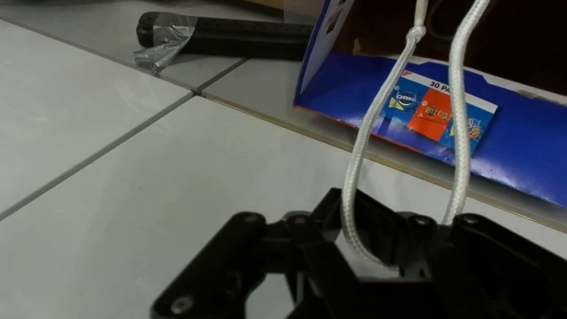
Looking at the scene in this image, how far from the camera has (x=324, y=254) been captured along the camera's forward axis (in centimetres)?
9.5

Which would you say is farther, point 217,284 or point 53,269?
point 53,269

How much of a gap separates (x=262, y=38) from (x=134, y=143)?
0.215 meters

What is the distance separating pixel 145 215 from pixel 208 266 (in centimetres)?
14.4

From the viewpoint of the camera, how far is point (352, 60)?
320 mm

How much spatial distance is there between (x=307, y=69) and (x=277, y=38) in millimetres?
149

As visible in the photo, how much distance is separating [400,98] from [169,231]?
0.216 m

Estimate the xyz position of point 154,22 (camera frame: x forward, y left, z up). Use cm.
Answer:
(38.2, 15.3, 16.4)

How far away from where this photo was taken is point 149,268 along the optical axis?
0.192 m

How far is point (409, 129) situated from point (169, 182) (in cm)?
20.0

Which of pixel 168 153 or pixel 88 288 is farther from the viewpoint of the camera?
pixel 168 153

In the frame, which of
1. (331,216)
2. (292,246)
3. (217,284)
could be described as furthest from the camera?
(331,216)

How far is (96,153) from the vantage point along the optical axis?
0.849ft

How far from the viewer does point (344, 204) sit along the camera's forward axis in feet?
0.497

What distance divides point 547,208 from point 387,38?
20.5cm

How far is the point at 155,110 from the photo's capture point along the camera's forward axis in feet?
1.018

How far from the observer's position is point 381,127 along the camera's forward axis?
0.926ft

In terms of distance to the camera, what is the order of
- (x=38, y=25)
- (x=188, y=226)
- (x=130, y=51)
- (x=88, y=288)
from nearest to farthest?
1. (x=88, y=288)
2. (x=188, y=226)
3. (x=130, y=51)
4. (x=38, y=25)

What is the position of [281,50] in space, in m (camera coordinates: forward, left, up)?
(0.412, 0.005, 0.141)

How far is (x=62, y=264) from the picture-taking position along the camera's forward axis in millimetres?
188

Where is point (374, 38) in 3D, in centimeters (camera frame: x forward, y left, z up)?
(32.6, -9.0, 12.4)

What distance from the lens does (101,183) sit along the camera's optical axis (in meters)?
0.237

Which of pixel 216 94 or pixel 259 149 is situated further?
pixel 216 94
